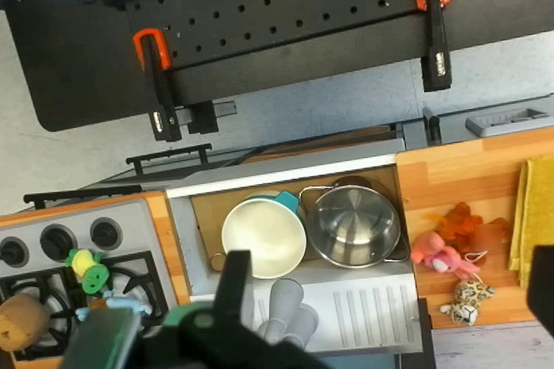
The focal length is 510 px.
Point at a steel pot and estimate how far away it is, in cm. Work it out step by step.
Pixel: (355, 226)
Edge pixels: (347, 185), (360, 267)
Size in pixels = √((360 - 347)² + (267 - 185)²) = 83 px
Real size ≈ 12.2 cm
Distance = focal length × real size / size in pixels = 510 × 12.2 / 83 = 75.0 cm
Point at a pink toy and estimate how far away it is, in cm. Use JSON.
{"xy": [442, 255], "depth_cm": 62.6}
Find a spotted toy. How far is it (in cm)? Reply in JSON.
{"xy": [467, 297], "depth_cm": 64.1}
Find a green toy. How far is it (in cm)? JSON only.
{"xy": [90, 273], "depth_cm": 71.1}
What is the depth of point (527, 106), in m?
1.043
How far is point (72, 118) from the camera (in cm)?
54.9
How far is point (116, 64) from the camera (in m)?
0.527
